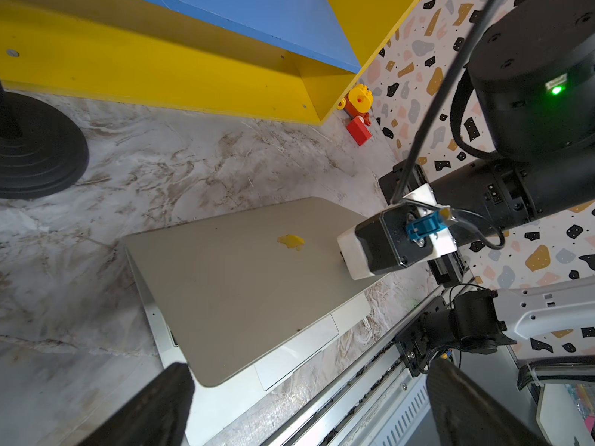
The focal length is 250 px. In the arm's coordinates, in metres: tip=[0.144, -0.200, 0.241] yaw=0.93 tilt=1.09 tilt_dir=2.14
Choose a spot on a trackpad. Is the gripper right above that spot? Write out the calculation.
Trackpad: at (281, 361)
Where the gripper would land: (188, 377)
Error right in the image ≈ 0.106 m
Error up in the image ≈ 0.018 m
Image right, in the arm's axes = (cos(yaw), sin(yaw)) = (cos(0.93), sin(0.93)) = (0.598, 0.802)
Image up, in the arm's axes = (-sin(yaw), cos(yaw)) = (-0.802, 0.598)
Move = error right × image right + error up × image up = 0.106 × (0.598, 0.802) + 0.018 × (-0.802, 0.598) = (0.049, 0.096) m
Target = tip + move = (0.144, -0.200) + (0.049, 0.096) = (0.193, -0.104) m
Length of the move = √(0.049² + 0.096²) = 0.108 m
Lined up (within 0.02 m)? 0.108 ≥ 0.02, so no
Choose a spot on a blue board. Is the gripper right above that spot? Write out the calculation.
Blue board: at (296, 24)
Where the gripper would land: (188, 377)
Error right in the image ≈ 0.029 m
Error up in the image ≈ 0.433 m
Image right, in the arm's axes = (cos(yaw), sin(yaw)) = (cos(0.93), sin(0.93)) = (0.598, 0.802)
Image up, in the arm's axes = (-sin(yaw), cos(yaw)) = (-0.802, 0.598)
Move = error right × image right + error up × image up = 0.029 × (0.598, 0.802) + 0.433 × (-0.802, 0.598) = (-0.330, 0.282) m
Target = tip + move = (0.144, -0.200) + (-0.330, 0.282) = (-0.186, 0.082) m
Length of the move = √((-0.330)² + 0.282²) = 0.434 m
Lined up (within 0.02 m)? 0.434 ≥ 0.02, so no
